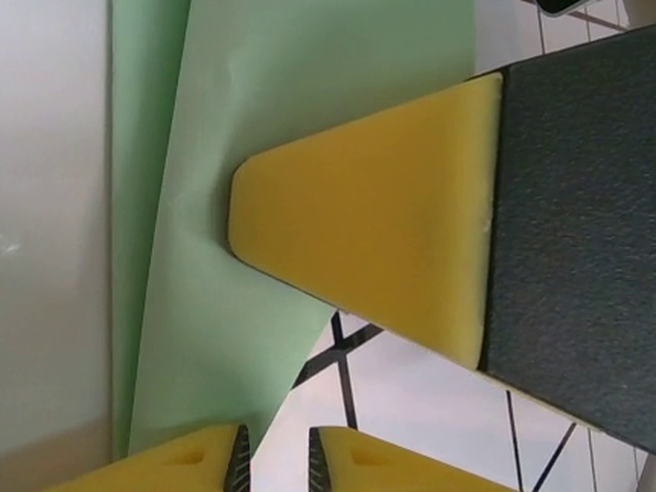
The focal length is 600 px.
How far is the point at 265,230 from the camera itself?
0.091 m

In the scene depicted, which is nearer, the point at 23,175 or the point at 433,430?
the point at 23,175

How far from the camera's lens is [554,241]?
6.6cm

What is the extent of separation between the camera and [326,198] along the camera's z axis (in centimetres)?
8.2

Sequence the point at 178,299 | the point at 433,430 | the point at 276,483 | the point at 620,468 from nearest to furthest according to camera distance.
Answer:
the point at 178,299
the point at 276,483
the point at 433,430
the point at 620,468

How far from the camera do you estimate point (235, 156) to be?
0.337 feet

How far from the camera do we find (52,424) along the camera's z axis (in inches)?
3.33

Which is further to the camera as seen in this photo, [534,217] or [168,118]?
[168,118]

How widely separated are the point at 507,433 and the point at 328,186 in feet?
0.589

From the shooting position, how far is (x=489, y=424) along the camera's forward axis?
0.217 m

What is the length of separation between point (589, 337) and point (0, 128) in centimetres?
7.9

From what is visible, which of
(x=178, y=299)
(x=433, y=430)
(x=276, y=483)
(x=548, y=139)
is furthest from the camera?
(x=433, y=430)

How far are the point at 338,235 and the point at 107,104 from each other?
45mm

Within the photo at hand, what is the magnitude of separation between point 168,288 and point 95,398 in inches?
0.81

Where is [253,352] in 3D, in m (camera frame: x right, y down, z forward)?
(-0.014, 0.019, 0.109)

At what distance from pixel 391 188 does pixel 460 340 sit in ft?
0.065

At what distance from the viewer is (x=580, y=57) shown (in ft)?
0.211

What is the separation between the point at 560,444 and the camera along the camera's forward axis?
11.15 inches

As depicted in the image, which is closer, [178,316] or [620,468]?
[178,316]

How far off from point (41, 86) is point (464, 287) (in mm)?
66

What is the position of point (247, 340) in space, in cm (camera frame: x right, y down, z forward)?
(-1.5, 1.7, 10.8)

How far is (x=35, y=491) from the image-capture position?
0.269 ft

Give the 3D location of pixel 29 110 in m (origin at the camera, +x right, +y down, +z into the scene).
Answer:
(-0.043, -0.020, 0.083)
